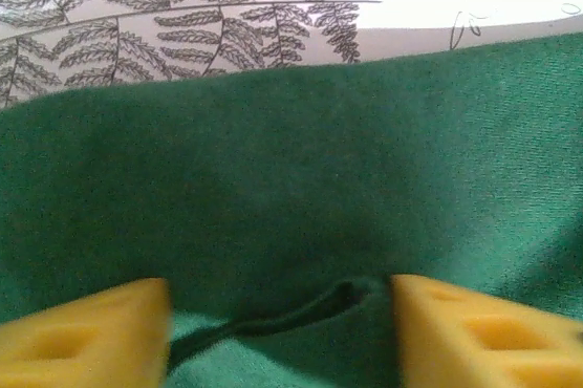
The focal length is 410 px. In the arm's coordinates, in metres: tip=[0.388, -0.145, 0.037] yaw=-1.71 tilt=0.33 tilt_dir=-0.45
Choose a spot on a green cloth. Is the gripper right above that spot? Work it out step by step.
Green cloth: at (275, 191)
Going straight down, the gripper lands at: (276, 283)
Gap right in the picture ~ 0.000 m
Gap up in the picture ~ 0.022 m
Picture right, in the arm's axes = (cos(yaw), sin(yaw)) = (cos(-1.71), sin(-1.71)) = (-0.139, -0.990)
Picture up, in the arm's axes = (-sin(yaw), cos(yaw)) = (0.990, -0.139)
Move = gap right * picture right + gap up * picture up = 0.000 * (-0.139, -0.990) + 0.022 * (0.990, -0.139) = (0.022, -0.003) m
New position = tip + move = (0.388, -0.145) + (0.022, -0.003) = (0.410, -0.148) m
Distance to move = sqrt(0.022**2 + (-0.003)**2) = 0.022 m
Lined up (within 0.02 m)? 0.022 >= 0.02, so no
